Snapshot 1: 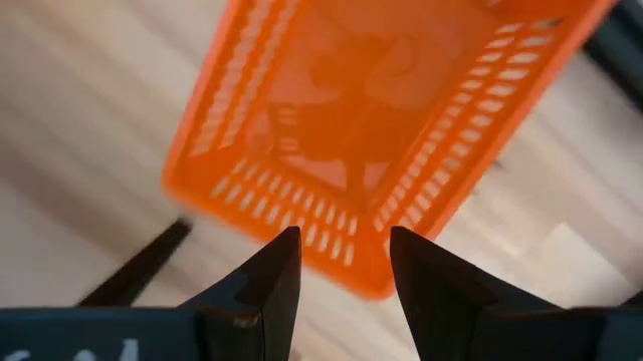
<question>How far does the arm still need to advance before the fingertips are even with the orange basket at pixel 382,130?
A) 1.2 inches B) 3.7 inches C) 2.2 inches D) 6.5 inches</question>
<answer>B</answer>
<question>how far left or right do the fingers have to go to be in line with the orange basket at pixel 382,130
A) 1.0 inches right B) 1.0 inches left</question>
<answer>A</answer>
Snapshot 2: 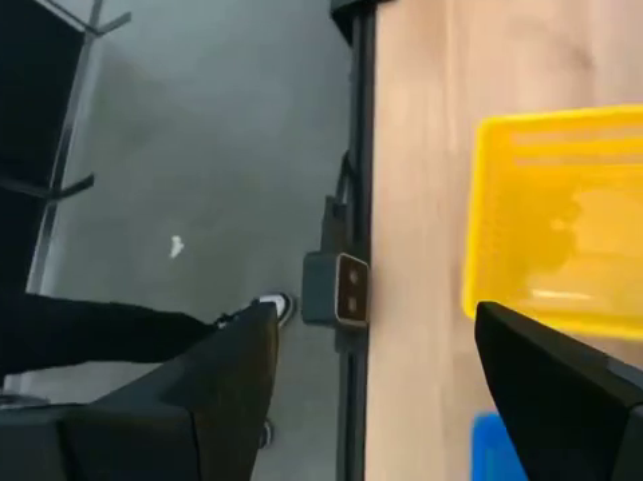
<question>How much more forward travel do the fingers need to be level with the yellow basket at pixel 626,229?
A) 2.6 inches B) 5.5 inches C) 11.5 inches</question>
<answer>B</answer>
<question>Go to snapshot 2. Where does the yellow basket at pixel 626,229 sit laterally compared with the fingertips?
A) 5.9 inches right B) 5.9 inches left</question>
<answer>A</answer>
